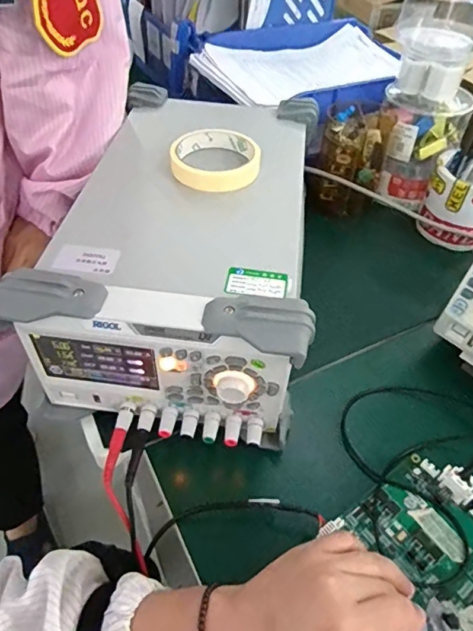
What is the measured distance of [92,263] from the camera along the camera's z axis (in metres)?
0.397

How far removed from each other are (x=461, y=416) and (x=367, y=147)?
1.193 ft

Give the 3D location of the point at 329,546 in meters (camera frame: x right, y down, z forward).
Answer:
(0.065, 0.162, 0.333)

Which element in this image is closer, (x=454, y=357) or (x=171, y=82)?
(x=454, y=357)

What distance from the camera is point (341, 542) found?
33.7 centimetres

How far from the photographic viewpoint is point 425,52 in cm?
61.8

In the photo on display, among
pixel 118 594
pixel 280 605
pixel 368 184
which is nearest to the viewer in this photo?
pixel 280 605

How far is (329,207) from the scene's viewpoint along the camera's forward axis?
69.1 cm

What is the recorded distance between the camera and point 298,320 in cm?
34.0

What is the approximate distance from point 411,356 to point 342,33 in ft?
2.167

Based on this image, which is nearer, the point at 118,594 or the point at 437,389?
the point at 118,594

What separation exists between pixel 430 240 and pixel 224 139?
33.1 centimetres

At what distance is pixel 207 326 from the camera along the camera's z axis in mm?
344

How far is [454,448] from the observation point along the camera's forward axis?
441mm

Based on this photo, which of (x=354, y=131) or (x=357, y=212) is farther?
(x=357, y=212)

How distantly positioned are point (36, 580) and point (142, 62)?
1111mm

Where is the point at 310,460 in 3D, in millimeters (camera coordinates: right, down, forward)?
(69, 135, 444)

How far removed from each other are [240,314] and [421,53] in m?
0.499

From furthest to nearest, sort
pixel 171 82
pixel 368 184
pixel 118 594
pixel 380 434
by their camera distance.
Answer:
pixel 171 82
pixel 368 184
pixel 380 434
pixel 118 594

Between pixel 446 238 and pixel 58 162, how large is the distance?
51.0 centimetres

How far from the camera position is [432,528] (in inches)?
15.62

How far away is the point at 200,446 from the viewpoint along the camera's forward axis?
0.456 metres

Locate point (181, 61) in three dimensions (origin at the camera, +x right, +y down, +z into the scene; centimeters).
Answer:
(-10.0, -45.9, 85.7)
